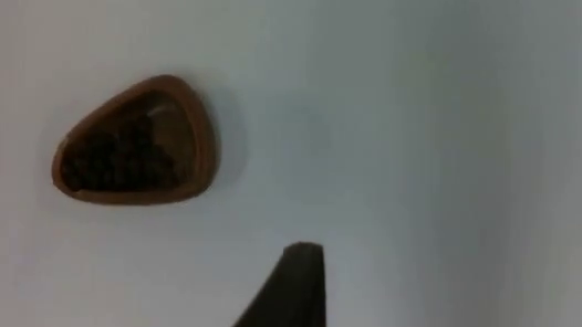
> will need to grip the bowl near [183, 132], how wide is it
around 93 millimeters
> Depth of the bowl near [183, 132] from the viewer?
around 411 millimeters
